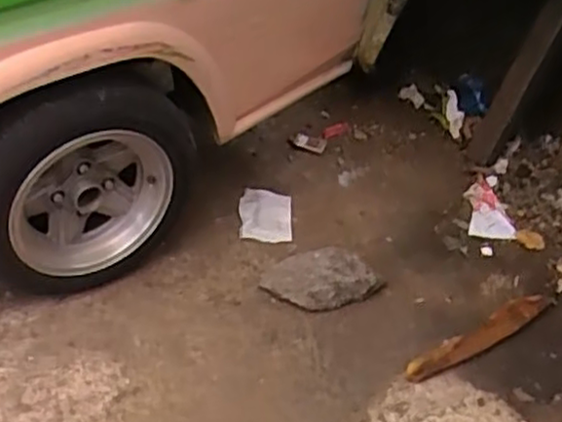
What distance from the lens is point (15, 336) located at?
1474 mm

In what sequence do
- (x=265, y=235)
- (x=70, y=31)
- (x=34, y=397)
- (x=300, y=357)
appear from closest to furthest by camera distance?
(x=70, y=31) < (x=34, y=397) < (x=300, y=357) < (x=265, y=235)

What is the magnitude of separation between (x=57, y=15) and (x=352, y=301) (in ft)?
2.839

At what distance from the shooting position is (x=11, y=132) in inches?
49.48

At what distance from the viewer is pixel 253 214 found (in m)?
1.767

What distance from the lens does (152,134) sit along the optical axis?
141.6 cm

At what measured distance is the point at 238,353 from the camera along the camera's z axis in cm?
152.1

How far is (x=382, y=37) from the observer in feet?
7.162

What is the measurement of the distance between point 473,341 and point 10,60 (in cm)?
108.7

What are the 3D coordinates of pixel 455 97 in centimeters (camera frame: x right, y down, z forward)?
(51.9, -33.6, 212.1)

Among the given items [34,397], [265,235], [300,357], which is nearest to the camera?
[34,397]

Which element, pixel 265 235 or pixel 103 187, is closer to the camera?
pixel 103 187

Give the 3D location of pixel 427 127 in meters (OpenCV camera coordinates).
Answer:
(0.445, -0.255, 2.168)

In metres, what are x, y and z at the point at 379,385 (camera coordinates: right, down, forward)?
(0.203, 0.361, 1.472)

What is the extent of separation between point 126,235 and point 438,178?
0.907 m

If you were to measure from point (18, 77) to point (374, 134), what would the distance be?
118.4 centimetres

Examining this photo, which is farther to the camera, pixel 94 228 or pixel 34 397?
pixel 94 228

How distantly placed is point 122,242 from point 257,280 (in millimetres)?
315

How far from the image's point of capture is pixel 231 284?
5.359 feet

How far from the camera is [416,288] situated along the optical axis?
1.673 meters

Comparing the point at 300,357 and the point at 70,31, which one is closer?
the point at 70,31

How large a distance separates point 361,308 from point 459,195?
0.511 metres

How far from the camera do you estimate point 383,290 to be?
164.6 centimetres
